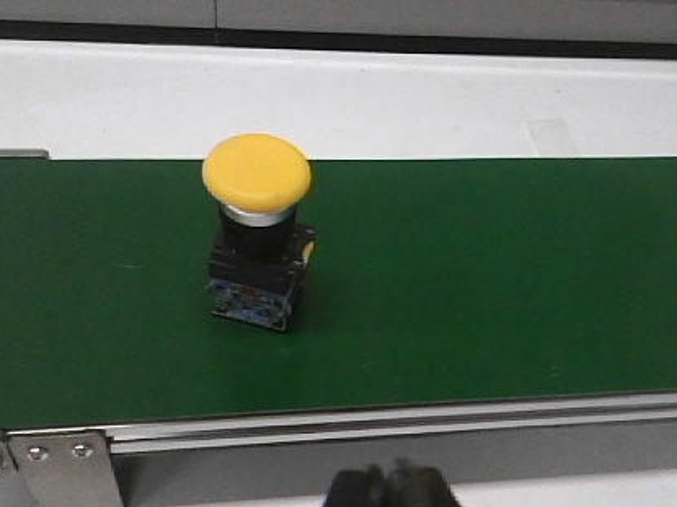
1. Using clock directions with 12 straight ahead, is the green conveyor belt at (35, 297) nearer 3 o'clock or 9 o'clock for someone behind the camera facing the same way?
9 o'clock
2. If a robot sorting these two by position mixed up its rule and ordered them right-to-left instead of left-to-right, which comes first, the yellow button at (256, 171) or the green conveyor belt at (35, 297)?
the yellow button
